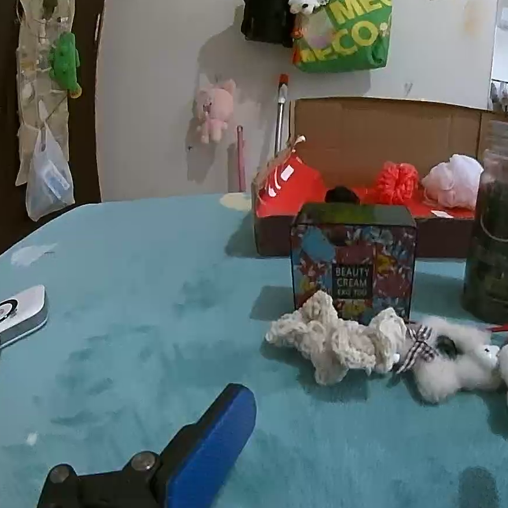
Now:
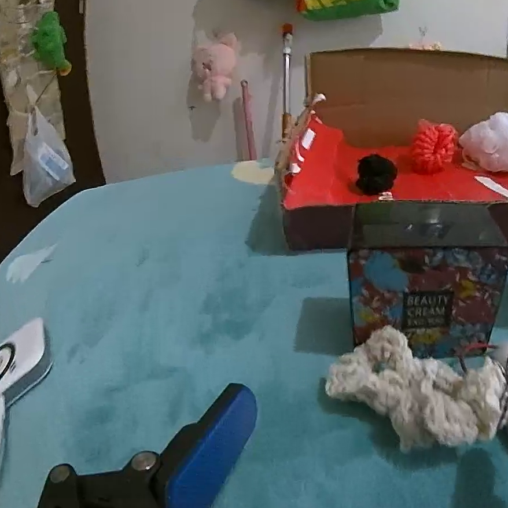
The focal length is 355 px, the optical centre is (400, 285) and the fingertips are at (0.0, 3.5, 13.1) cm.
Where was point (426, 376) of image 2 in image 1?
[345, 327]
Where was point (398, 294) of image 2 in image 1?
[328, 265]
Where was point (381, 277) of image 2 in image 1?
[313, 249]
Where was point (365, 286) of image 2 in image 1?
[302, 256]
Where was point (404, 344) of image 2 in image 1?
[329, 303]
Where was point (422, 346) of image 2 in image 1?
[351, 316]
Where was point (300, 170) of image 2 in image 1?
[276, 195]
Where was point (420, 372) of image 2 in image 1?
[341, 325]
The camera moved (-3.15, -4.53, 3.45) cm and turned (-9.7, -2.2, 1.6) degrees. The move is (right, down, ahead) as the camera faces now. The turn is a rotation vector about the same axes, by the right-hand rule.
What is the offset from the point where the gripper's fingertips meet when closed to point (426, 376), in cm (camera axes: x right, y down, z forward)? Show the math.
Match in image 1: (345, 327)
Lens distortion: small
Corrected for the turn = (345, 327) rotated by (9.7, 2.2, -1.6) degrees = (360, 268)
Parallax in y = 268 − 376 = -108 px
Pixels from centre = 268 − 285 = -17 px
Depth = (focal length × move down − pixels from centre × move ahead) / parallax = (355 × (-4.53) − (-17) × 3.45) / (-108) = (-1608.15 − (-58.65)) / (-108) = -1549.5 / (-108) = 14.3 cm
Right of the camera = (x − centre x) × depth / focal length = (426 − 400) × 14.3 / 355 = 1.0 cm
Down from the camera = (y − centre y) × depth / focal length = (376 − 285) × 14.3 / 355 = 3.7 cm
Offset = (right, down, depth) − fingertips = (1.0, 3.7, 14.3) − (0.0, 3.5, 13.1) = (1.0, 0.2, 1.2) cm
Between the fingers? maybe
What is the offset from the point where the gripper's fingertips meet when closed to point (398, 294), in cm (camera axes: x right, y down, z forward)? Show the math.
Match in image 1: (328, 265)
Lens distortion: small
Corrected for the turn = (328, 265) rotated by (9.7, 2.2, -1.6) degrees = (339, 206)
Parallax in y = 206 − 294 = -88 px
Pixels from centre = 206 − 285 = -79 px
Depth = (focal length × move down − pixels from centre × move ahead) / parallax = (355 × (-4.53) − (-79) × 3.45) / (-88) = (-1608.15 − (-272.55)) / (-88) = -1335.6 / (-88) = 15.2 cm
Right of the camera = (x − centre x) × depth / focal length = (398 − 400) × 15.2 / 355 = -0.1 cm
Down from the camera = (y − centre y) × depth / focal length = (294 − 285) × 15.2 / 355 = 0.4 cm
Offset = (right, down, depth) − fingertips = (-0.1, 0.4, 15.2) − (0.0, 3.5, 13.1) = (-0.1, -3.1, 2.1) cm
Between the fingers? no
